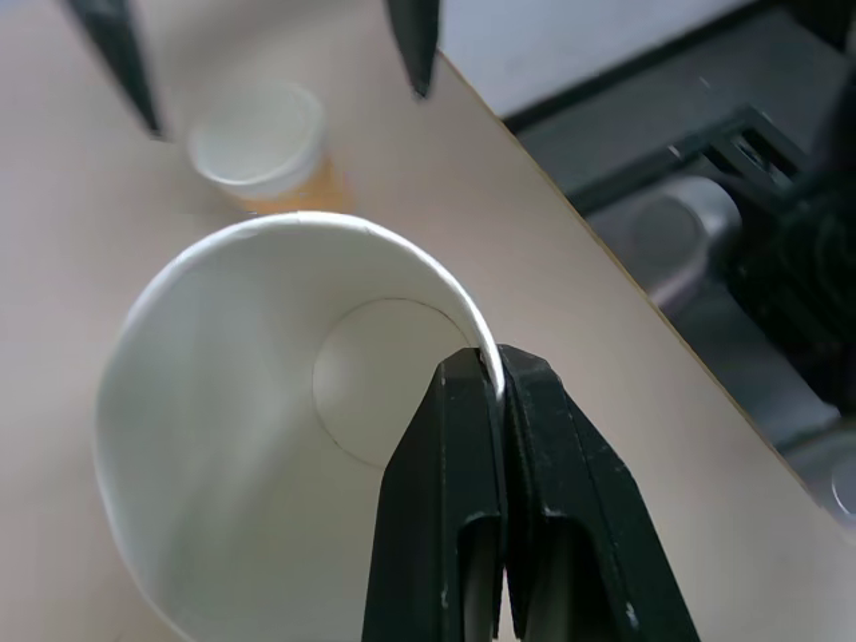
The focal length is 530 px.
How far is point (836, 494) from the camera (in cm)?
38.2
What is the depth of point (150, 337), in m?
0.090
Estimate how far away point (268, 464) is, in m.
0.132
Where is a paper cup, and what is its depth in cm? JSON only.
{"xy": [281, 351], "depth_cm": 13.8}
